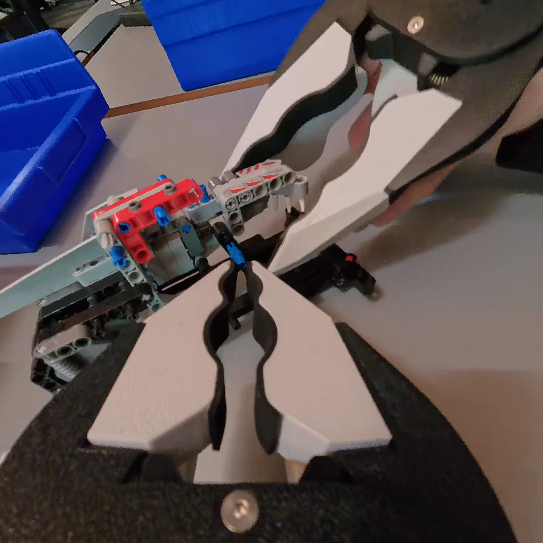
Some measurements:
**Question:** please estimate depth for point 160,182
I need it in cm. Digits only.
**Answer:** 13.7

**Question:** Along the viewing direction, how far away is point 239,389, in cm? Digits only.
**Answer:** 16.6

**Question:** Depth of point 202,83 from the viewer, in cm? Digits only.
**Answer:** 40.7

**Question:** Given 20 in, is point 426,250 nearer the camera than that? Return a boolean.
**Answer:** True

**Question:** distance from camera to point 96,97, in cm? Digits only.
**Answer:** 34.0

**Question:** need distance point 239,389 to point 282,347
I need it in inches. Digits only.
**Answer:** 3.7

